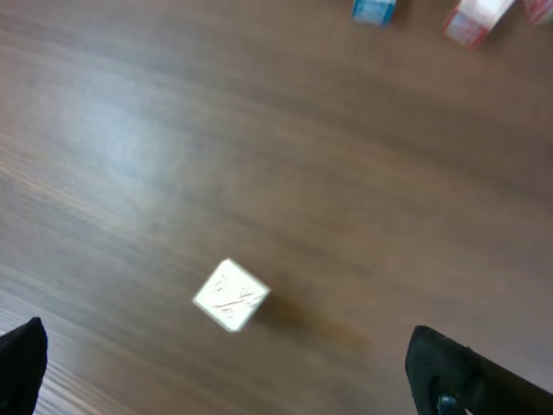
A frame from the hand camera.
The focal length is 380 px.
Tell me the along-axis distance from the gripper's tips to the whitish wooden cube at (228, 299).
A. 96 millimeters
B. 195 millimeters
C. 397 millimeters
D. 47 millimeters
A
